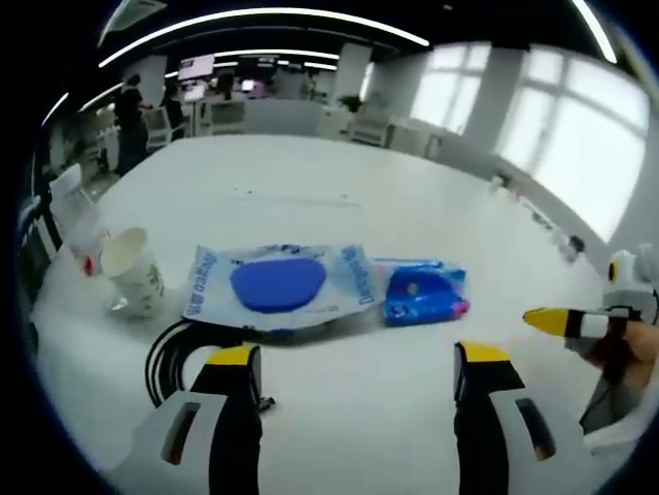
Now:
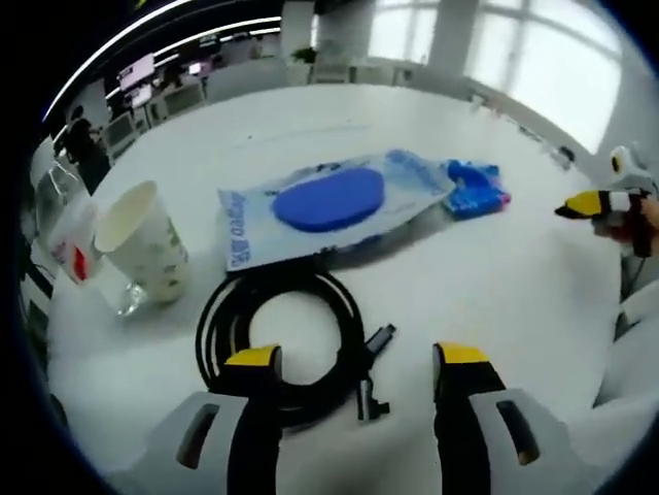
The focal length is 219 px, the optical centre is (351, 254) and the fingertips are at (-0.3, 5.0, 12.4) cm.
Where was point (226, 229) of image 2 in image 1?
[191, 283]
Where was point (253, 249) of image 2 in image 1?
[204, 306]
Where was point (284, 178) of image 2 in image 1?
[253, 250]
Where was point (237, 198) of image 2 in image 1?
[209, 258]
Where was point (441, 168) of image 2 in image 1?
[386, 274]
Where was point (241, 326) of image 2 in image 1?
[179, 357]
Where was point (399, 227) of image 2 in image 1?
[313, 326]
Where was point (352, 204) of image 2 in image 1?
[287, 294]
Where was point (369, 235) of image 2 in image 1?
[284, 327]
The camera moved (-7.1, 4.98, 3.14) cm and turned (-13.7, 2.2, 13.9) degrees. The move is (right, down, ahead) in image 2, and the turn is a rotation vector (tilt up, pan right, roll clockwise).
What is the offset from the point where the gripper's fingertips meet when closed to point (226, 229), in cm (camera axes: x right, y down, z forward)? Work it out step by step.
Match in image 1: (191, 283)
Lens distortion: too large to triangulate
Estimated depth: about 16.4 cm
Right of the camera: about -10.8 cm
Down from the camera: about -2.1 cm
From the fingertips = (right, down, depth) - fingertips = (-10.8, -2.1, 16.4) - (-0.3, 5.0, 12.4) = (-10.5, -7.1, 4.0) cm
Between the fingers? no
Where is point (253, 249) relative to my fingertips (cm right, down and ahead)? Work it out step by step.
Match in image 1: (204, 306)
Lens distortion: too large to triangulate
Estimated depth: about 16.0 cm
Right of the camera: about -7.7 cm
Down from the camera: about -0.4 cm
From the fingertips = (right, down, depth) - fingertips = (-7.7, -0.4, 16.0) - (-0.3, 5.0, 12.4) = (-7.4, -5.4, 3.6) cm
Between the fingers? no
